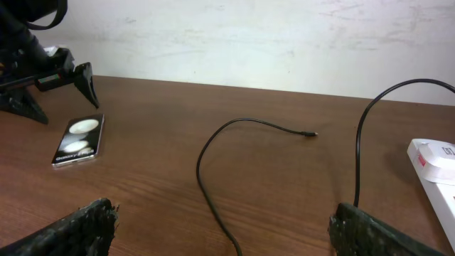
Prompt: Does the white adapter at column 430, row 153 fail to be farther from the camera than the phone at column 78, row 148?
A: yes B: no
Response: A

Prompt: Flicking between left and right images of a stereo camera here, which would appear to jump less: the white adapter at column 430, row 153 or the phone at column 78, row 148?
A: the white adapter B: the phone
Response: B

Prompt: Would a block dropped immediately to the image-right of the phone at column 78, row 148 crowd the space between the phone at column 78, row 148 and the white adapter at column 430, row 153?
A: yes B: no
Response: A

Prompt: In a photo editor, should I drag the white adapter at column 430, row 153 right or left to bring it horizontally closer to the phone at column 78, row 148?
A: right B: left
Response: B

